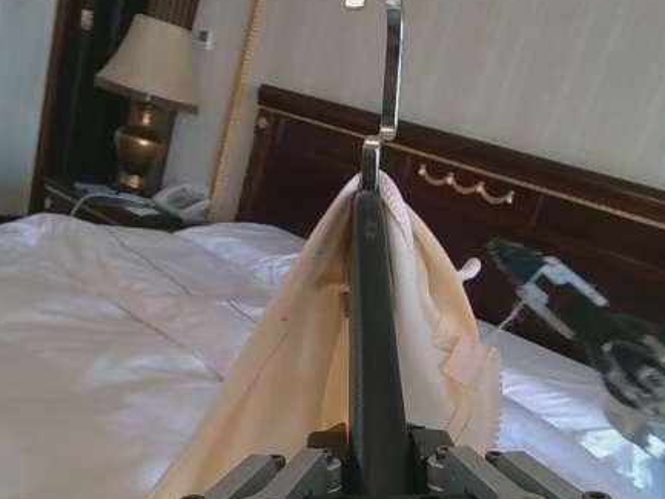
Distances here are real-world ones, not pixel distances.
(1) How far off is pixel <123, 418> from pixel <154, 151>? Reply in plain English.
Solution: It's about 6.5 ft.
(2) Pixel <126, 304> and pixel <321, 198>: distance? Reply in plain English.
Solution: Best guess: 3.7 ft.
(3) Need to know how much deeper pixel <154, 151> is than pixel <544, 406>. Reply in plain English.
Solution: Approximately 4.3 ft.
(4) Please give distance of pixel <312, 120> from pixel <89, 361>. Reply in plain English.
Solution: Approximately 5.0 ft.
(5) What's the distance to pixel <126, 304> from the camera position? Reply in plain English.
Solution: Pixel <126, 304> sits about 4.5 ft away.
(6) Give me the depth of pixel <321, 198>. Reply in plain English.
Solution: It's about 7.7 ft away.
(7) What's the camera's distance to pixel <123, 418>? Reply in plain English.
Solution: About 3.1 ft.
